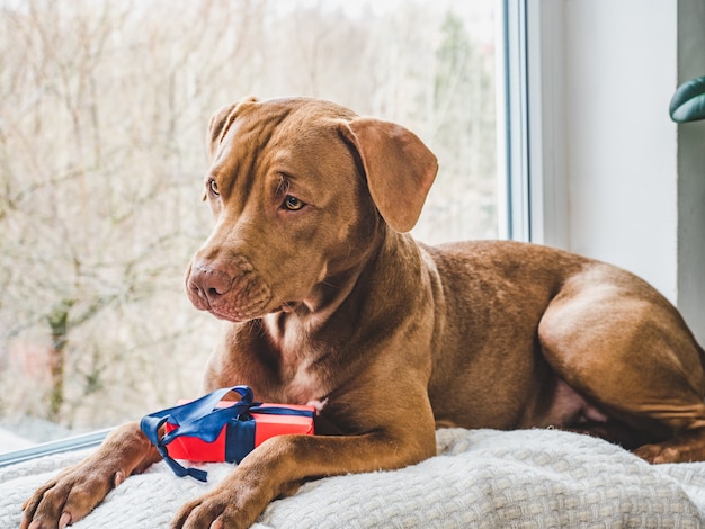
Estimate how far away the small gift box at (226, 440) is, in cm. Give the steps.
Edge pixels: (164, 461), (313, 408)
Actual size ≈ 13.6 cm
Apparent size = sqrt((313 - 164)^2 + (461 - 408)^2) = 158 px
Focal length ≈ 1120 px
Distance from the camera = focal length * actual size / apparent size = 1120 * 13.6 / 158 = 96.4 cm
